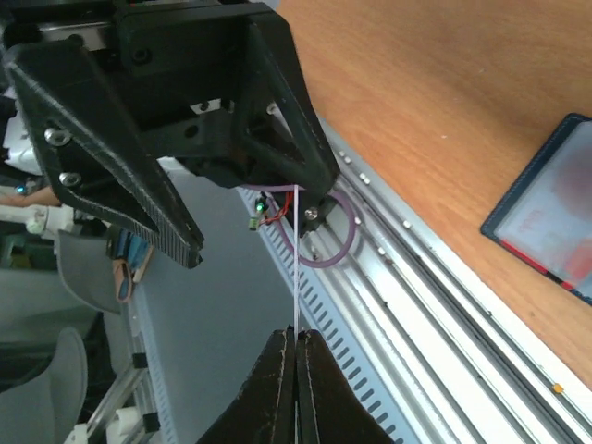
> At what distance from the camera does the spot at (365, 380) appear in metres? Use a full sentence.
The spot at (365, 380) is at a depth of 0.338 m.
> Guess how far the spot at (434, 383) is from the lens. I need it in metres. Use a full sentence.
Looking through the camera, the spot at (434, 383) is about 0.294 m away.
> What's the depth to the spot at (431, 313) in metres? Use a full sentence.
The z-distance from the camera to the spot at (431, 313) is 0.307 m.
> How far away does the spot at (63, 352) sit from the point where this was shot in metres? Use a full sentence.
The spot at (63, 352) lies at roughly 1.261 m from the camera.
